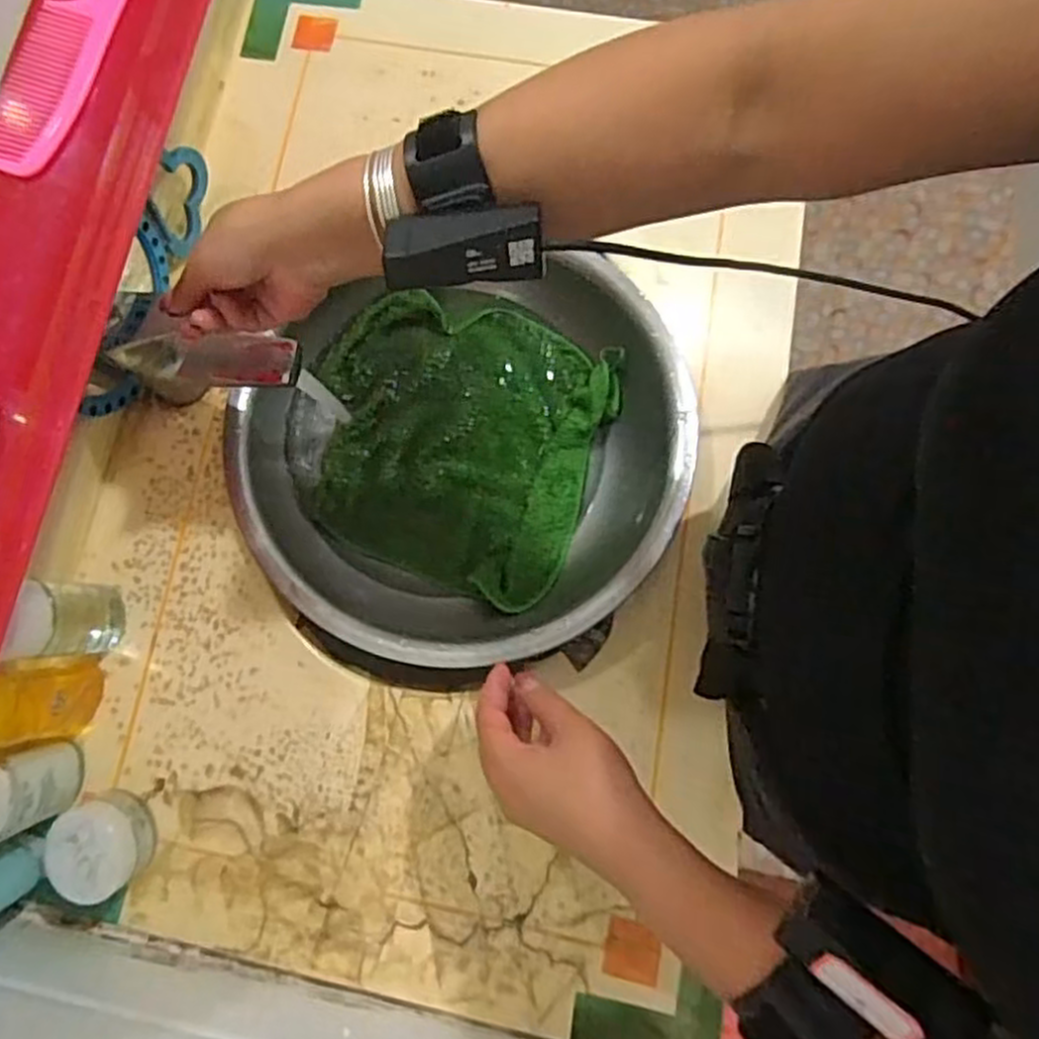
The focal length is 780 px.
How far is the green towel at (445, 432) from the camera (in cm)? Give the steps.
Endpoints: (315, 375), (588, 487)
Physical size ≈ 24.8 cm
Apparent size = sqrt((588 - 315)^2 + (487 - 375)^2) = 295 px
Depth = focal length * physical size / apparent size = 780 * 24.8 / 295 = 65.6 cm
